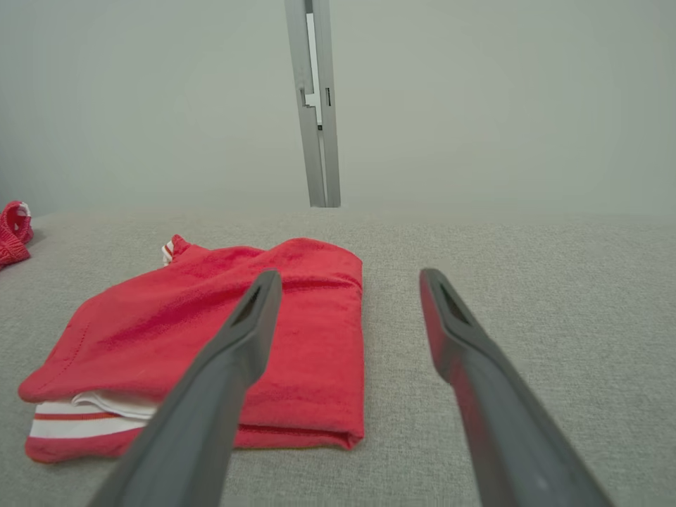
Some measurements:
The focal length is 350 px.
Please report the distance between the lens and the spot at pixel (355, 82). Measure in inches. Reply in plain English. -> The distance between the lens and the spot at pixel (355, 82) is 27.8 inches.
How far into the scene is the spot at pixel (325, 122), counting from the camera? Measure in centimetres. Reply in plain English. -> The depth of the spot at pixel (325, 122) is 75.7 centimetres.
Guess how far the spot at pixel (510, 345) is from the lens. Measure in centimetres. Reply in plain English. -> Relative to the camera, the spot at pixel (510, 345) sits at a depth of 25.6 centimetres.
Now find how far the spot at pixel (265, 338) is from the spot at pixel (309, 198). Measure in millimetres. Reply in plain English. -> The direct distance between the spot at pixel (309, 198) and the spot at pixel (265, 338) works out to 774 millimetres.
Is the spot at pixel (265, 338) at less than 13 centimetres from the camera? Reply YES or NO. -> YES.
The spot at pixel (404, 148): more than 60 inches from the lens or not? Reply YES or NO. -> NO.
